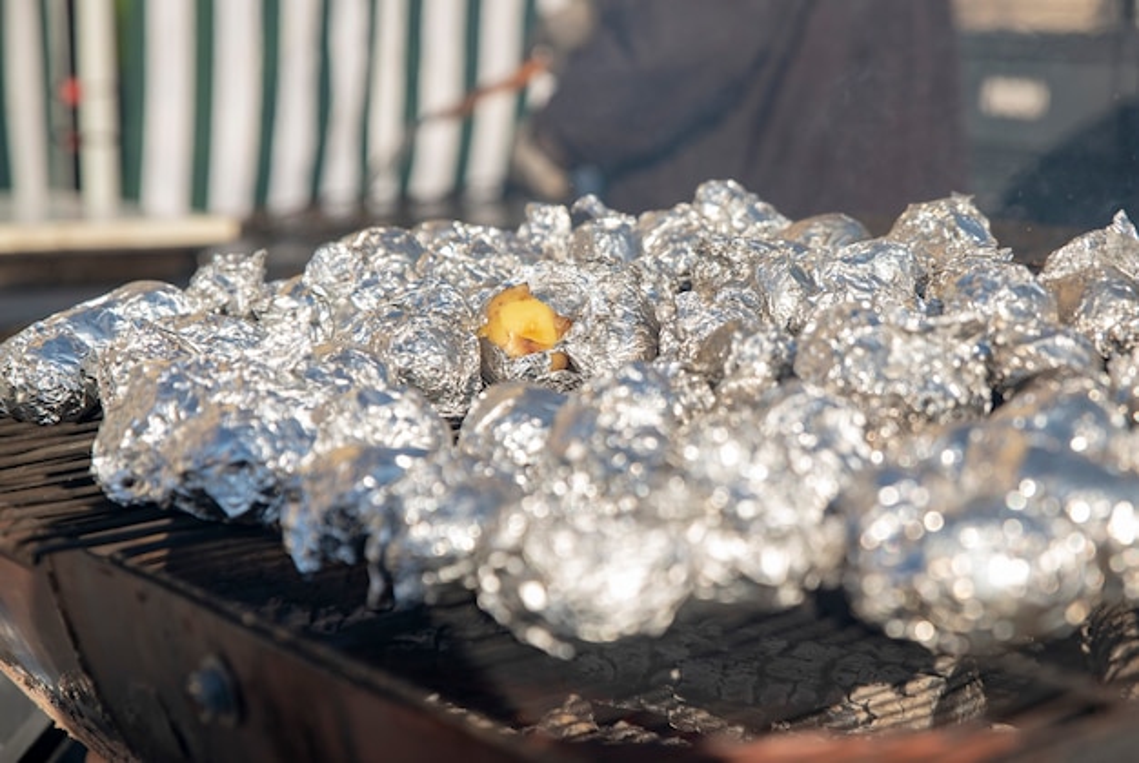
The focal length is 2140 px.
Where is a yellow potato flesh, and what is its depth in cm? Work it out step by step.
Pixel: (523, 323)
Opposite edges: (486, 308), (561, 337)
Size in pixels = sqrt((561 - 486)^2 + (337 - 308)^2) = 80 px
Actual size ≈ 4.5 cm
Distance = focal length * actual size / size in pixels = 2140 * 4.5 / 80 = 120.4 cm
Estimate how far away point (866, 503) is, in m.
0.876
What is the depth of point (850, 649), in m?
1.001
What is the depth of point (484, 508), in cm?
90.8
